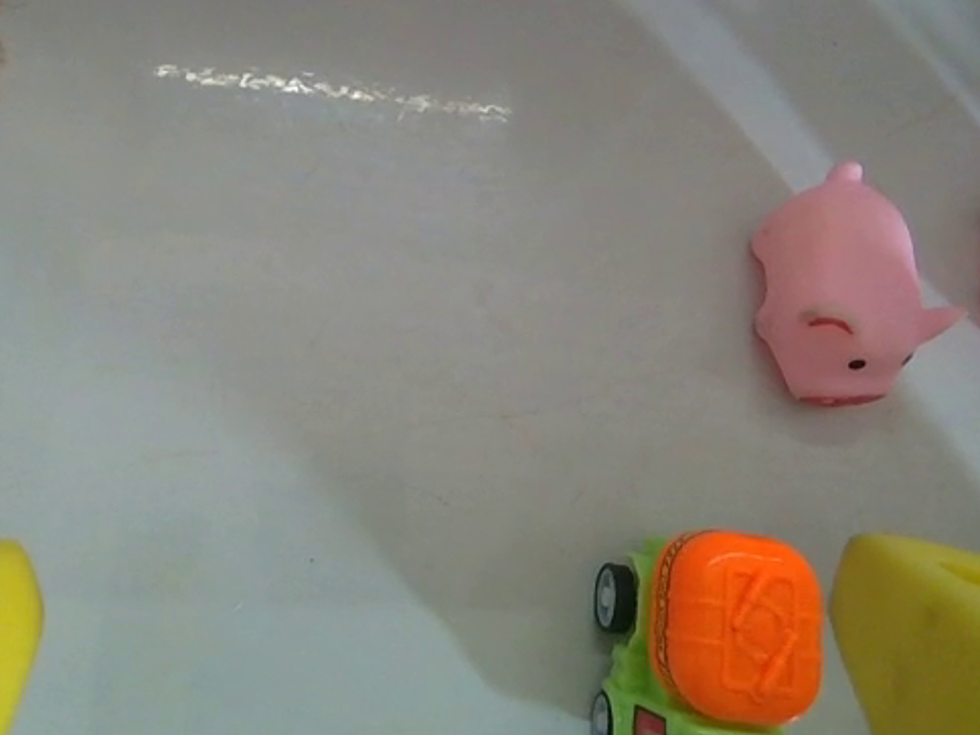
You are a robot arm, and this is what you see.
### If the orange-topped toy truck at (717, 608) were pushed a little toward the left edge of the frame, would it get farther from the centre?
no

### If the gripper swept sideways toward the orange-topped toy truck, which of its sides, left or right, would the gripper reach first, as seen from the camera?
left

